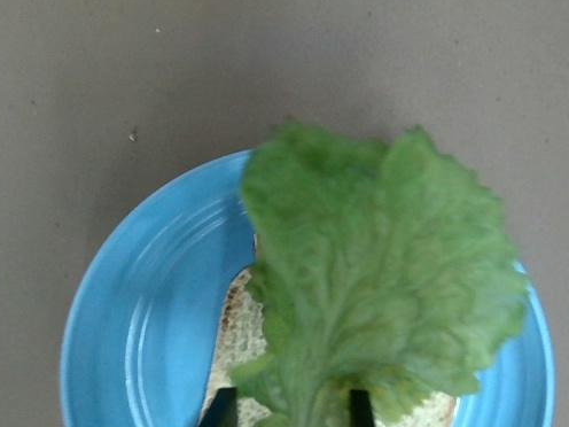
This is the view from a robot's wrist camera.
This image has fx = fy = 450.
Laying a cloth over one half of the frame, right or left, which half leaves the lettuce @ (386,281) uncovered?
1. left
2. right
1. left
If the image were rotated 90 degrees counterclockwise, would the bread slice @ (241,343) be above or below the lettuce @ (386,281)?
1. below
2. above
1. below
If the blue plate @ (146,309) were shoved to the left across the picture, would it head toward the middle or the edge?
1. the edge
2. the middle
1. the edge
